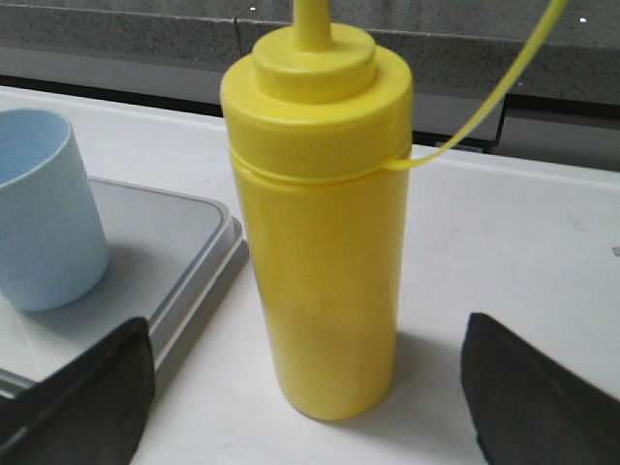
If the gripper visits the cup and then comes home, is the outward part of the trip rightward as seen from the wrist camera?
no
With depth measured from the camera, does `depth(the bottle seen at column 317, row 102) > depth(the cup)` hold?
no
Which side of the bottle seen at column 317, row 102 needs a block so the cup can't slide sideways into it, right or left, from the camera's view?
left
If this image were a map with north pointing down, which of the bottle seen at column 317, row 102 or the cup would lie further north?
the cup
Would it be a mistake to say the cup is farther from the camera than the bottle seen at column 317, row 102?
no
